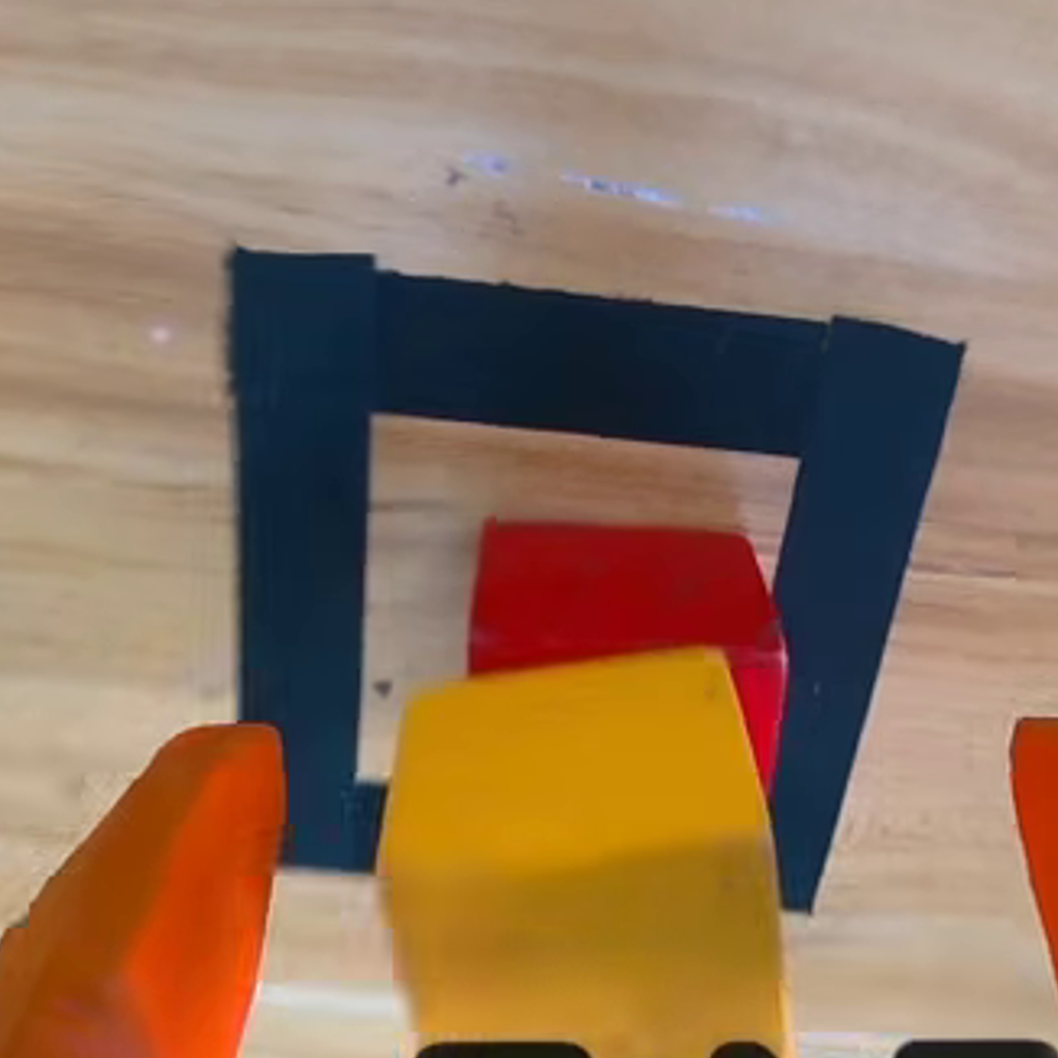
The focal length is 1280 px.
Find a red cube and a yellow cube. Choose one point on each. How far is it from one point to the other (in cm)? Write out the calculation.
Red cube: at (569, 589), depth ~ 17.0 cm
Yellow cube: at (582, 894), depth ~ 12.5 cm
Difference in the image plane ~ 3.4 cm
Depth difference = 17.0 - 12.5 = 4.5 cm
Straight-line distance = sqrt(difference in the image plane**2 + depth difference**2) = sqrt(3.4**2 + 4.5**2) = 5.6 cm
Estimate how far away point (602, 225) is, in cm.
17.0
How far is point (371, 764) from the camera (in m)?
0.210
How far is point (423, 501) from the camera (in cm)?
18.8
